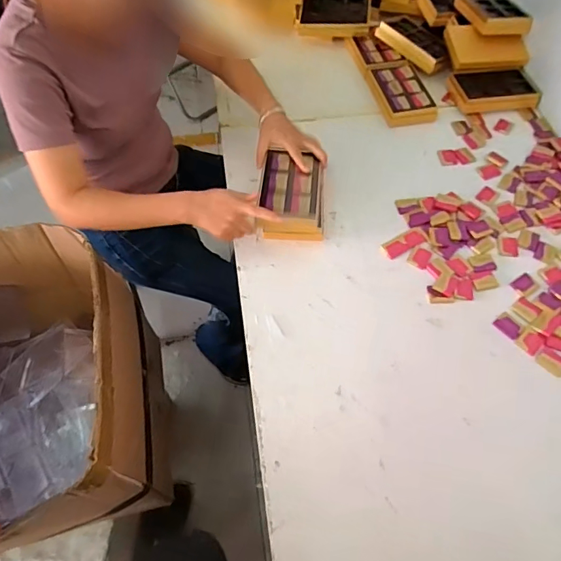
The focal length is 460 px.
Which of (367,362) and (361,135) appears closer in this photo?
(367,362)

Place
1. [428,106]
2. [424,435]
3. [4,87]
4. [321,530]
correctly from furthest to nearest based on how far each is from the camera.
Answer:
[428,106] → [4,87] → [424,435] → [321,530]

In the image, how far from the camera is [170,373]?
1.524m

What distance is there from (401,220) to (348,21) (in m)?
0.641

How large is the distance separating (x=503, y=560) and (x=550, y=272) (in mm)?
469

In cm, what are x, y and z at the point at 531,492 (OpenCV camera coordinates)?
(33.1, 28.0, 61.2)

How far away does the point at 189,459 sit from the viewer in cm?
140.0

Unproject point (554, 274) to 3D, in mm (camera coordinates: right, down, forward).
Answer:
(475, -10, 803)

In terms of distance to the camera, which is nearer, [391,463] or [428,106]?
[391,463]

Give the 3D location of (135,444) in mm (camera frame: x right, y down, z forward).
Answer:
(-254, 287, 808)

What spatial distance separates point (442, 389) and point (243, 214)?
40.7cm

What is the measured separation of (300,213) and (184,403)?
35.77 inches

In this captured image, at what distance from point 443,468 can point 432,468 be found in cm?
1.5

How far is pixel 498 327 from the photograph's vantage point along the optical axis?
74.3 centimetres

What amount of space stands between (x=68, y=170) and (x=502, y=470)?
79.2 centimetres

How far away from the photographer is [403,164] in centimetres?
94.9

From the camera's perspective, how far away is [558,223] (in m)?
0.856

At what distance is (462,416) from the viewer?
0.667 metres

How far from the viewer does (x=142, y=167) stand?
1030mm

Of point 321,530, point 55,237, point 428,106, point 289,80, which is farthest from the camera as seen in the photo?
point 289,80

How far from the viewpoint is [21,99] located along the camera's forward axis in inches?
28.69

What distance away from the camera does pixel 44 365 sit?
100.3 cm

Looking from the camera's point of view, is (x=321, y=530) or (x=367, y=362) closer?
(x=321, y=530)
